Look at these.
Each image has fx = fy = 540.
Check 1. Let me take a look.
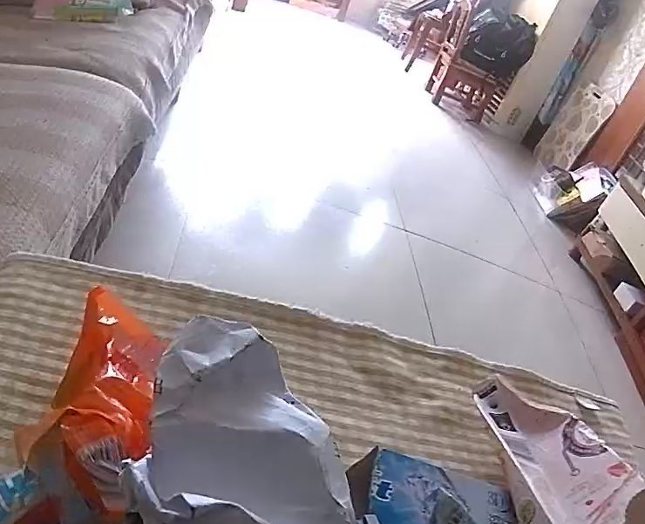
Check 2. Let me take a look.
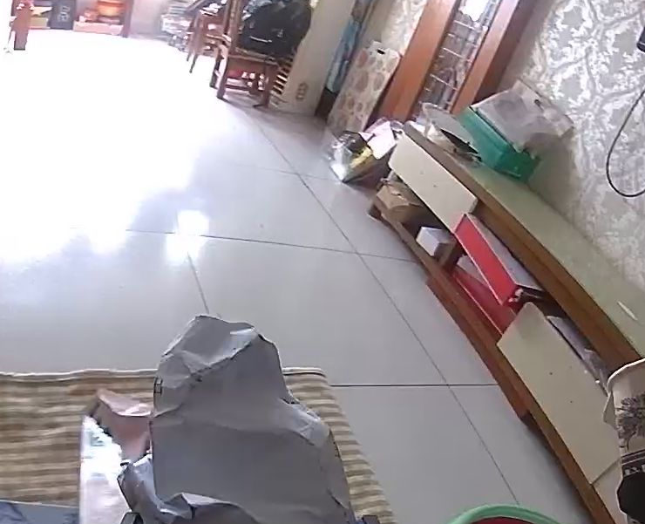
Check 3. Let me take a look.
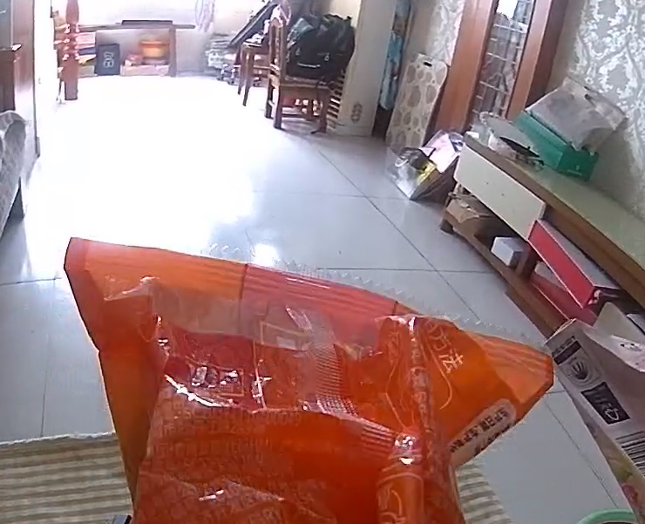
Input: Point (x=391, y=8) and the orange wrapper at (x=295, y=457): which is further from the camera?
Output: That would be point (x=391, y=8).
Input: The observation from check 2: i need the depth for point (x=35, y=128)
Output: About 185.1 cm.
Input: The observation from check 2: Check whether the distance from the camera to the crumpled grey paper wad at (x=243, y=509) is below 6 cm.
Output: no
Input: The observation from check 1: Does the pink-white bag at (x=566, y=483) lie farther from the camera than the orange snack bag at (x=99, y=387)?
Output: yes
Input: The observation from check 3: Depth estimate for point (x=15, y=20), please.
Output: 146.3 cm, roughly.
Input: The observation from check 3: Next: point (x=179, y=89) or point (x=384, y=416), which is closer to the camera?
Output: Point (x=384, y=416).
